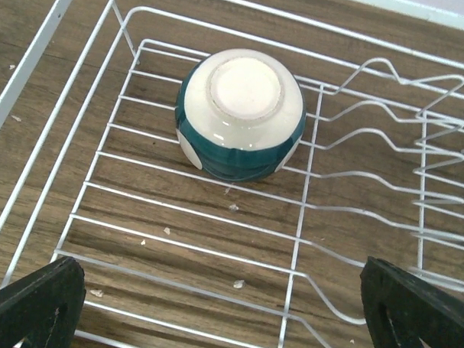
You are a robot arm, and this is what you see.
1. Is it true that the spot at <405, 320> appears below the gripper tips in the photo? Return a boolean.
True
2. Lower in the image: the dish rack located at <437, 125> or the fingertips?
The fingertips
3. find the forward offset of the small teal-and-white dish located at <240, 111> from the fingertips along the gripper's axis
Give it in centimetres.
14.4
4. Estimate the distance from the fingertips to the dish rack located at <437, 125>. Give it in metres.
0.351
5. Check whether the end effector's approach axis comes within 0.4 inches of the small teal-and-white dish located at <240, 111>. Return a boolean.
False
